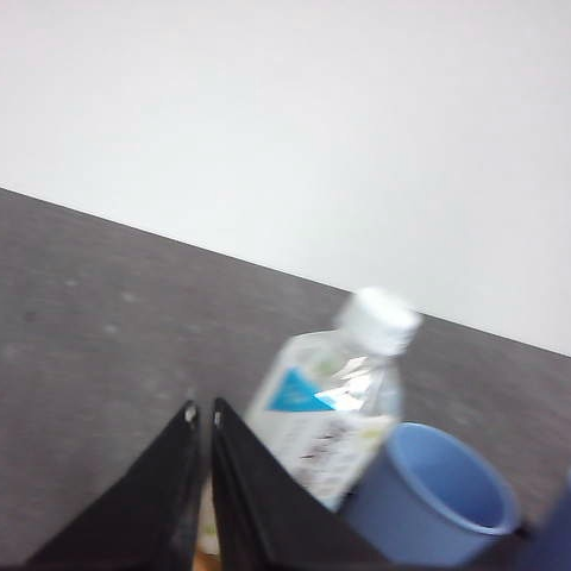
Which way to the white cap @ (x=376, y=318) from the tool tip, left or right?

Right.

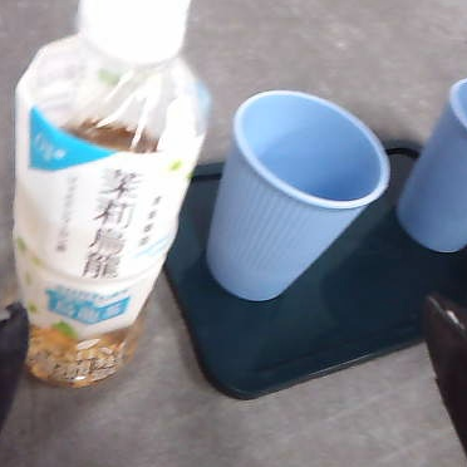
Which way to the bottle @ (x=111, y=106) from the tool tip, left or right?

Left.

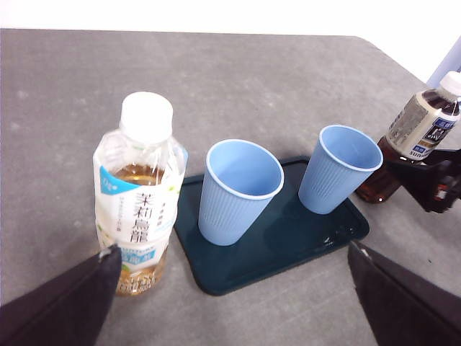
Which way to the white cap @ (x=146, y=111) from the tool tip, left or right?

Left.

